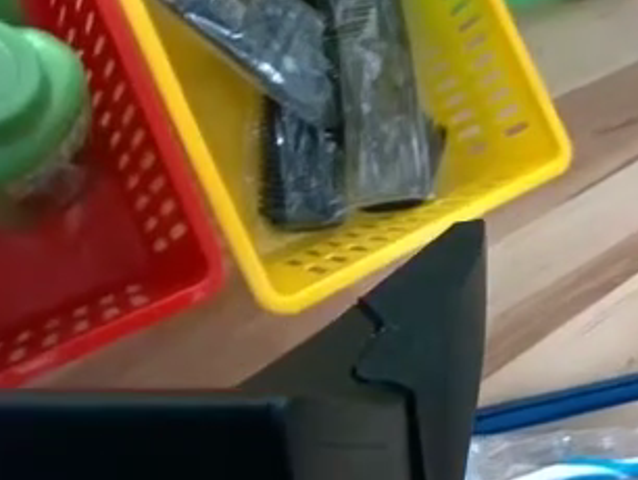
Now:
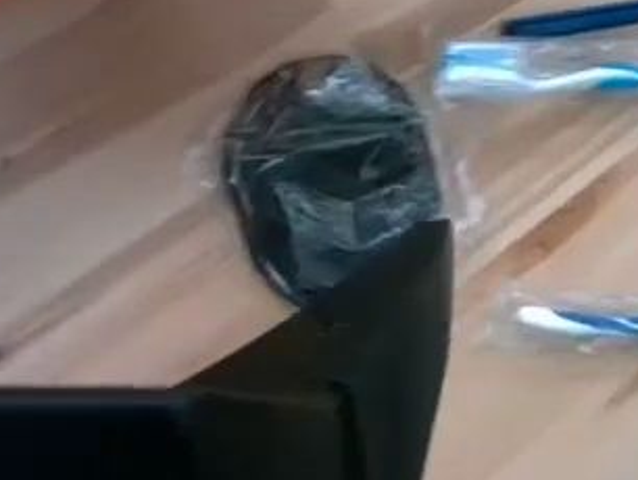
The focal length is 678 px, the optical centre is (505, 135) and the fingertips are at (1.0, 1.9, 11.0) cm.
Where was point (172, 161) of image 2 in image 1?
out of view
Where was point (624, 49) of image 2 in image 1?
[586, 439]
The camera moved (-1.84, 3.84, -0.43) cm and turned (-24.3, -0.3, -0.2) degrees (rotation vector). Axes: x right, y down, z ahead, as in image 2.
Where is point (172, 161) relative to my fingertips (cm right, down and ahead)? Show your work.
In image 1: out of view, so can't triangulate
Depth ≈ 22.7 cm
Right of the camera = (x − centre x) × depth ÷ focal length = (172 − 505) × 22.7 ÷ 678 = -11.1 cm
Down from the camera = (y − centre y) × depth ÷ focal length = (161 − 135) × 22.7 ÷ 678 = 0.9 cm
From the fingertips = (right, down, depth) − fingertips = (-11.1, 0.9, 22.7) − (1.0, 1.9, 11.0) = (-12.1, -1.0, 11.7) cm
Between the fingers? no
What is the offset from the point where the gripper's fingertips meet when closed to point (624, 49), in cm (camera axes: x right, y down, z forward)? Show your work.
In image 1: (586, 439)
Lens distortion: small
Corrected for the turn = (586, 439) rotated by (24.3, 0.3, 0.2) degrees = (582, 134)
Disparity in y = 134 − 49 = 85 px
Pixels from centre = 134 − 135 = -1 px
Depth = (focal length × move down − pixels from centre × move ahead) ÷ disparity = (678 × 3.84 − (-1) × (-0.43)) ÷ 85 = (2603.52 − 0.43) ÷ 85 = 2603.09 ÷ 85 = 30.6 cm
Right of the camera = (x − centre x) × depth ÷ focal length = (624 − 505) × 30.6 ÷ 678 = 5.4 cm
Down from the camera = (y − centre y) × depth ÷ focal length = (49 − 135) × 30.6 ÷ 678 = -3.9 cm
From the fingertips = (right, down, depth) − fingertips = (5.4, -3.9, 30.6) − (1.0, 1.9, 11.0) = (4.4, -5.8, 19.6) cm
Between the fingers? no
